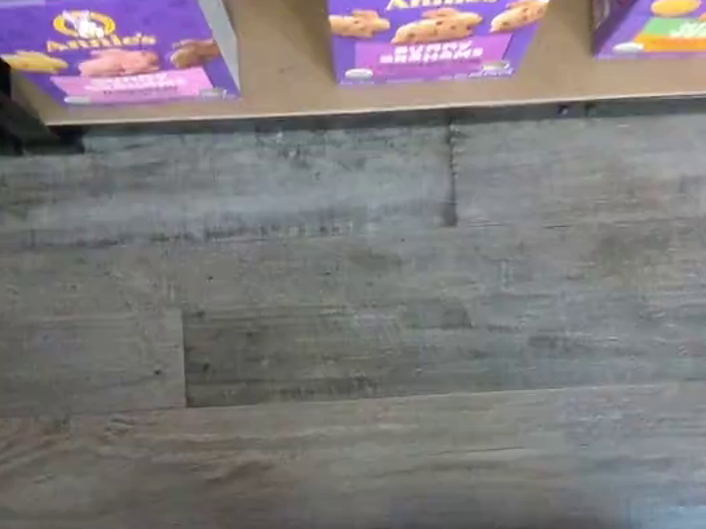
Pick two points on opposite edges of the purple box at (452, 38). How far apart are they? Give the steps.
Actual size ≈ 13.6 cm
Endpoints: (332, 38), (531, 38)
Size in pixels = 531 - 332 = 199 px
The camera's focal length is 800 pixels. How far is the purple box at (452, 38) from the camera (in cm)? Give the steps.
Depth = focal length · actual size / size in pixels = 800 · 13.6 / 199 = 54.7 cm
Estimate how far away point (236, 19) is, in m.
0.636
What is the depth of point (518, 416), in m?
0.675
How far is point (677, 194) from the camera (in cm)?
68.2
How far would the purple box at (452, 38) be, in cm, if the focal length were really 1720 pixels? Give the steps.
Depth = focal length · actual size / size in pixels = 1720 · 13.6 / 199 = 117.5 cm
